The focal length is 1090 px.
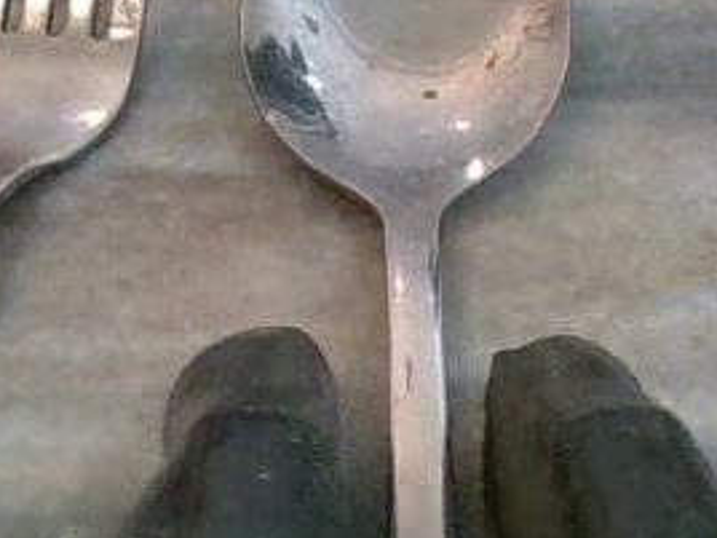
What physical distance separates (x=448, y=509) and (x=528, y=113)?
52mm

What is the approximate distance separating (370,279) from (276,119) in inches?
0.90

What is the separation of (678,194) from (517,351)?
0.097 ft

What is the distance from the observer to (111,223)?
0.383 feet

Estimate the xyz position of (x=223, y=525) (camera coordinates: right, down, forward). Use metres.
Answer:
(-0.009, 0.018, 0.074)

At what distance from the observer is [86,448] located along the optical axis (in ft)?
0.32

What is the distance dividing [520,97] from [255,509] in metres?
0.07

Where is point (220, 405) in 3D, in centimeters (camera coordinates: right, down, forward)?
(-1.2, 1.2, 9.5)

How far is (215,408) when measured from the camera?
3.72 inches

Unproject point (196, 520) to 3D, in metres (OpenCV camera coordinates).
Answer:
(-0.012, 0.018, 0.076)

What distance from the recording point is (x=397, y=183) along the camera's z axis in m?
0.12

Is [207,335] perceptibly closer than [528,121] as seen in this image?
Yes

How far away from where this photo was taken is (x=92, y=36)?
5.38 inches

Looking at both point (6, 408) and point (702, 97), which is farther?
point (702, 97)

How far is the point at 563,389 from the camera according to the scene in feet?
0.32

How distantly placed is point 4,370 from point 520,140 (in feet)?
0.20

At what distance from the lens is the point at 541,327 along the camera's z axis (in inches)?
4.28

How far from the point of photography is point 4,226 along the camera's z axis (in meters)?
0.12

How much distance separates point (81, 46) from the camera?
135mm

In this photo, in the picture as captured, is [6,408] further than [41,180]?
No
